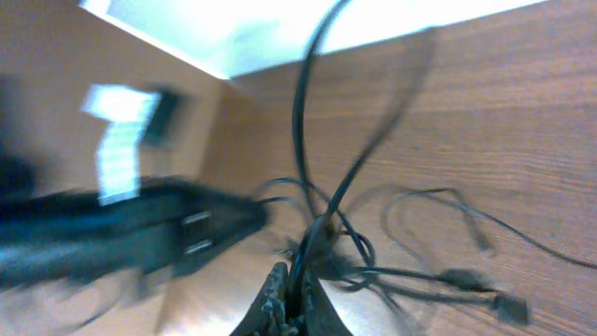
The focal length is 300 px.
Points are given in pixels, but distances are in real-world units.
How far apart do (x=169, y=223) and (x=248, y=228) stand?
6.4 centimetres

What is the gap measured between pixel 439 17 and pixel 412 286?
41.3 centimetres

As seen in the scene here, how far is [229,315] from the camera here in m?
0.669

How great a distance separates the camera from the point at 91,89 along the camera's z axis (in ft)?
2.489

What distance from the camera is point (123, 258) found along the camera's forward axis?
183 millimetres

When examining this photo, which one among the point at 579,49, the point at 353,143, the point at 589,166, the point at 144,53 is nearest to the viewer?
the point at 589,166

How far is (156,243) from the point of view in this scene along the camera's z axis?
19.1 centimetres

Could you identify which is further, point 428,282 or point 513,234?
point 428,282

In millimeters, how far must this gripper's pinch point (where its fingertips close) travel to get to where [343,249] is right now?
434

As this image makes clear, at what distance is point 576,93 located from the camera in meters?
0.344

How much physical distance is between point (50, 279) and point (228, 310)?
1.858ft

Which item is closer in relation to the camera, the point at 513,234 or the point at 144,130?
the point at 144,130

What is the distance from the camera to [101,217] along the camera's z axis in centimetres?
18.0

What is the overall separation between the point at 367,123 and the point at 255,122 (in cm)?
34.7

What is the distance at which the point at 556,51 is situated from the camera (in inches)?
14.49

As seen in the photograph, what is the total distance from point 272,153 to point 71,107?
50.9cm

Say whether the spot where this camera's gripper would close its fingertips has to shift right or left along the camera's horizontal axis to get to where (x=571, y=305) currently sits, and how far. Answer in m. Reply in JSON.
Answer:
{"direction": "right", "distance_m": 0.280}

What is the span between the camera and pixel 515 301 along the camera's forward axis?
1.101 feet

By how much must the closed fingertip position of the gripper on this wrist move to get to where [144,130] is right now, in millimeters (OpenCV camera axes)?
(-96, -58, 96)

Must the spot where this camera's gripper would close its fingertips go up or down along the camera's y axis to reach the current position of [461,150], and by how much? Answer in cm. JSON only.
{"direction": "up", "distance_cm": 5.7}

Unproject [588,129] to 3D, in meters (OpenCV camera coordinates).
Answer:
(0.321, -0.041, 0.330)

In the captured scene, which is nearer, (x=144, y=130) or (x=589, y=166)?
(x=144, y=130)

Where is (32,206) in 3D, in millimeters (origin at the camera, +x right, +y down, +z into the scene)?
(-153, 23, 174)

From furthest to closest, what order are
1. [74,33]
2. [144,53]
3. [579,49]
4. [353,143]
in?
[144,53]
[74,33]
[353,143]
[579,49]

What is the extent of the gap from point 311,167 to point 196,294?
472 millimetres

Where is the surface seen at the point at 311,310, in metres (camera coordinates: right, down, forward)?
(0.003, 0.030, 0.064)

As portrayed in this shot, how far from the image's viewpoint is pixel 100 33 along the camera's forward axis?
761 millimetres
